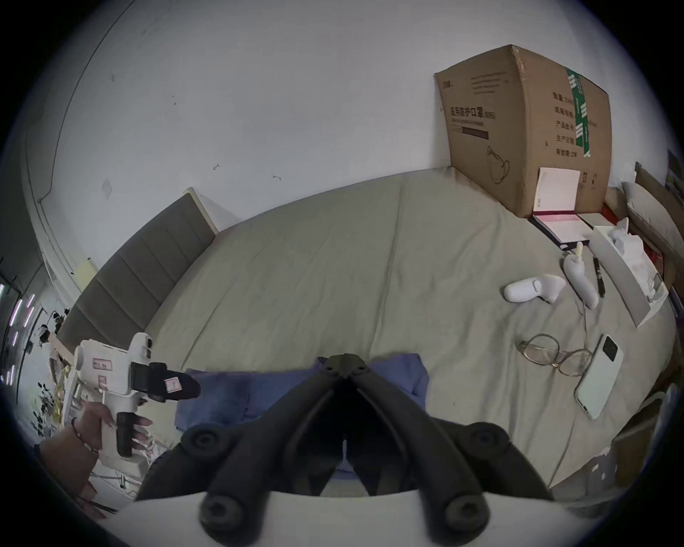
Between the spot at column 197, row 342 and the spot at column 262, row 110, the lens is nearest to the spot at column 197, row 342.
Relative to the camera, the spot at column 169, row 269 sits at a depth of 80.9 centimetres.
The depth offset of the spot at column 194, row 188 relative to the spot at column 200, row 147 is 17.5 centimetres.
The distance between the lens and the spot at column 448, row 319 is 30.5 centimetres.
Along the camera's viewing axis, the spot at column 464, row 134 is 61.0 centimetres out.
